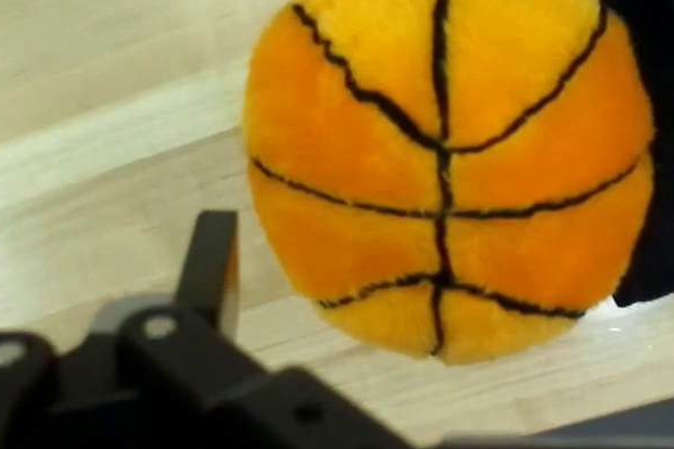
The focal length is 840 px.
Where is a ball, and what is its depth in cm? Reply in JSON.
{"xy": [449, 123], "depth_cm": 22.3}
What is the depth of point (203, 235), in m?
0.143
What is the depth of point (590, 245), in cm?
23.7
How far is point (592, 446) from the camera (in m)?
0.096
